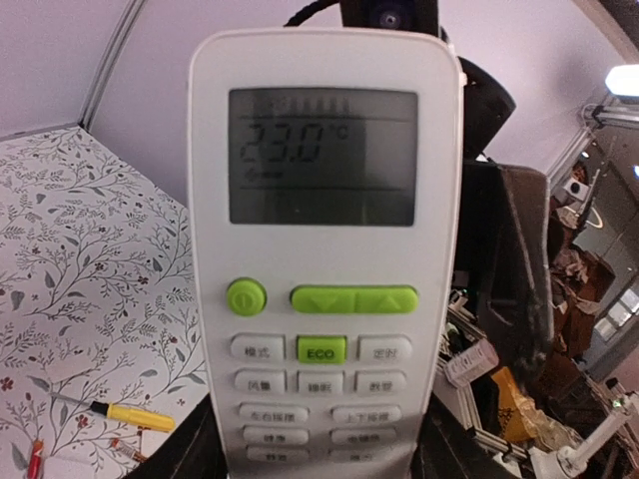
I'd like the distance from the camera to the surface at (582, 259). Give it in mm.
Around 3175 mm.

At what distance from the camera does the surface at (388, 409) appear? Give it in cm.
Close to 7.5 cm.

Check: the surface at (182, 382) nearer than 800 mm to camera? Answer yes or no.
yes

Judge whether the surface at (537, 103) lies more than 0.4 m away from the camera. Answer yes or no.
yes

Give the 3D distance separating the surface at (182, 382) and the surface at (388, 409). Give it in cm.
I get 41.0 cm.

